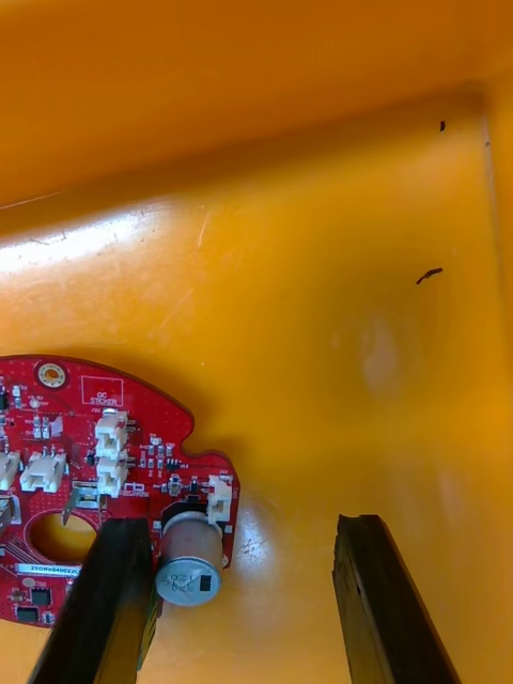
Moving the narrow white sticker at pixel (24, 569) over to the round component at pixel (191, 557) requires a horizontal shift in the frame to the right.
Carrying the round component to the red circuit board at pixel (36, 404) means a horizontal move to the left in the frame.
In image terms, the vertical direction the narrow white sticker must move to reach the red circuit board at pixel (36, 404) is up.
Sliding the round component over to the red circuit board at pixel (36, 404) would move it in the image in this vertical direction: up.
